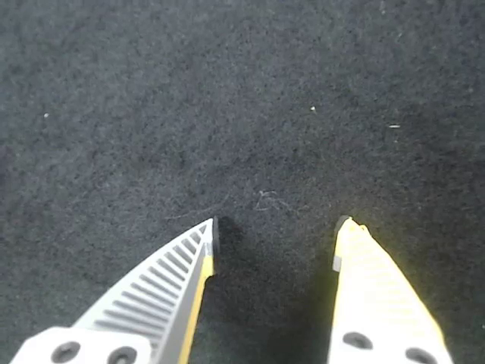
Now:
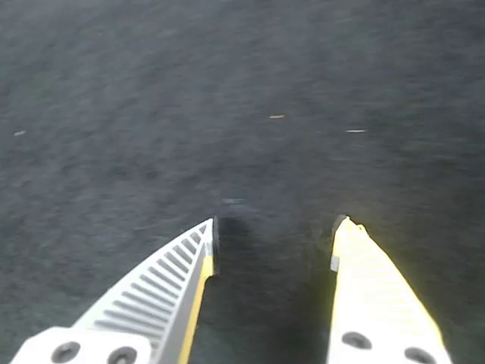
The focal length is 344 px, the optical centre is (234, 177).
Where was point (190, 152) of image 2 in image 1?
[222, 141]
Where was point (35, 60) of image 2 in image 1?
[64, 40]
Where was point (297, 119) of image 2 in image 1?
[334, 111]
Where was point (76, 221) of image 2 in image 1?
[102, 207]
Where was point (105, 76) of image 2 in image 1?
[137, 59]
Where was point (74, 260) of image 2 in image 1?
[100, 247]
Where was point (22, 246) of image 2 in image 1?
[45, 232]
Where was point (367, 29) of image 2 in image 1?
[409, 22]
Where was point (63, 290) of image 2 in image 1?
[87, 277]
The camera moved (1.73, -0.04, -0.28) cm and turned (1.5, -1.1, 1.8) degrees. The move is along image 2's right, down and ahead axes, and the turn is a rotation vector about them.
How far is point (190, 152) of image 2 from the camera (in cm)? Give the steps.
Match in image 1: (222, 141)
Lens distortion: small
With the camera's turn undone = (222, 141) rotated by (-1.5, 1.1, -1.8) degrees = (228, 150)
Disparity in x = 228 - 190 = 38 px
Pixels from centre = 228 - 234 = -6 px
Depth = (focal length * move right - pixels from centre * move ahead) / disparity = (344 * 1.73 - (-6) * (-0.28)) / 38 = (595.12 - 1.68) / 38 = 593.44 / 38 = 15.6 cm
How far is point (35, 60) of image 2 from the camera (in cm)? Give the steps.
Match in image 1: (64, 40)
Lens distortion: small
With the camera's turn undone = (64, 40) rotated by (-1.5, 1.1, -1.8) degrees = (70, 57)
Disparity in x = 70 - 35 = 35 px
Pixels from centre = 70 - 234 = -164 px
Depth = (focal length * move right - pixels from centre * move ahead) / disparity = (344 * 1.73 - (-164) * (-0.28)) / 35 = (595.12 - 45.92) / 35 = 549.2 / 35 = 15.7 cm
